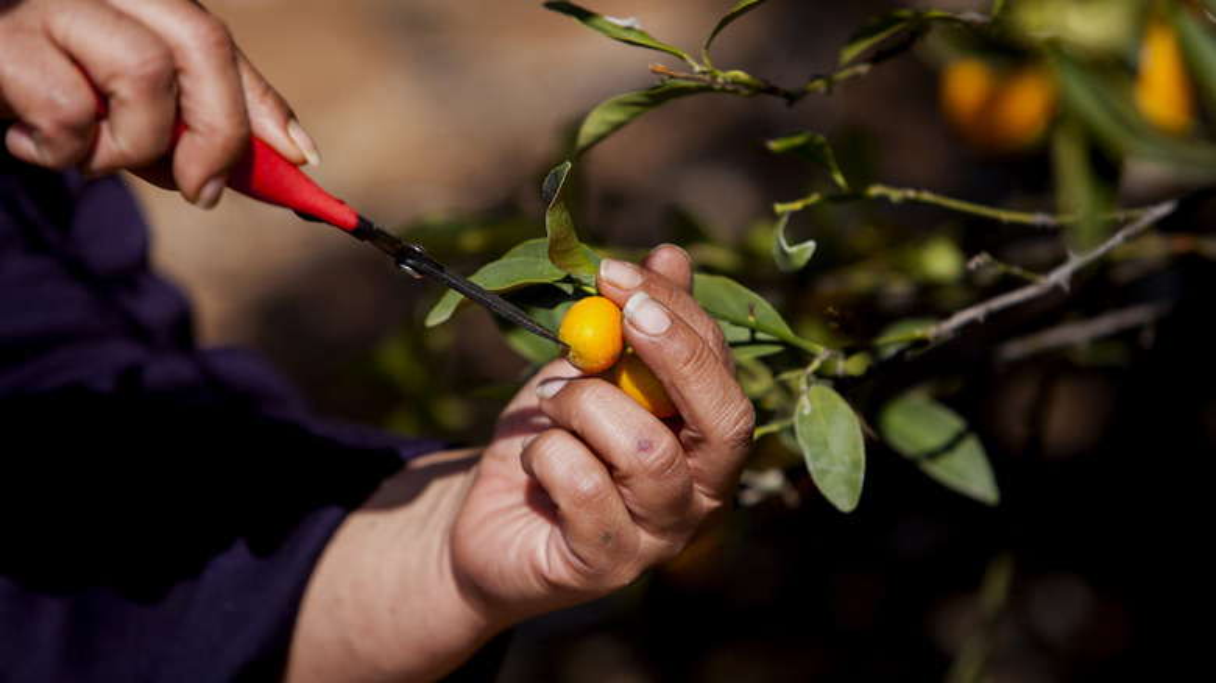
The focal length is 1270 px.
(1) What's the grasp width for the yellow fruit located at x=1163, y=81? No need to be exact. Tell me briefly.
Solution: Measured across, the yellow fruit located at x=1163, y=81 comes to 2 centimetres.
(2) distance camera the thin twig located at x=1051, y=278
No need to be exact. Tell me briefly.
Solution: The estimated depth of the thin twig located at x=1051, y=278 from the camera is 42 centimetres.
